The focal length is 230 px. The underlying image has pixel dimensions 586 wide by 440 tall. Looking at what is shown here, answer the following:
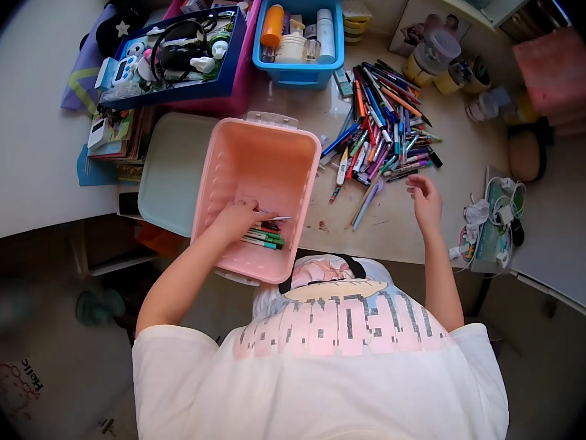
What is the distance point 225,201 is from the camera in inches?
20.52

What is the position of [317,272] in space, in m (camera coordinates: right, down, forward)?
(0.049, 0.106, 0.448)

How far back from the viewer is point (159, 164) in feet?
1.694

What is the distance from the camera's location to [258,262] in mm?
486

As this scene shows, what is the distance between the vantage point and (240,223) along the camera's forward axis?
1.515 ft

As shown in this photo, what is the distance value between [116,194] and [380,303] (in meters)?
0.855

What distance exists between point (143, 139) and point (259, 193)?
15.05 inches

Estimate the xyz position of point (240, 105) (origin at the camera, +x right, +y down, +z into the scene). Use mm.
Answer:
(-137, -301, 528)

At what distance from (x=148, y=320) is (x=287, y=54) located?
0.585m

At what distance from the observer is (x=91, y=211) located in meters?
0.590

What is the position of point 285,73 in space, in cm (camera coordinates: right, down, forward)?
(-1.6, -31.8, 41.3)

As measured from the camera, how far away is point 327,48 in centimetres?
40.0

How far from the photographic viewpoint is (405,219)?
1.917 feet

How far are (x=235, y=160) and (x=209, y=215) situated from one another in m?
0.175

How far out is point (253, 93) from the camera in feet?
1.839

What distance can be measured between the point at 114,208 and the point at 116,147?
1.006ft

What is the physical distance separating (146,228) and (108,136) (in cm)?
76.5

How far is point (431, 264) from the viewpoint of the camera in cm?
36.3
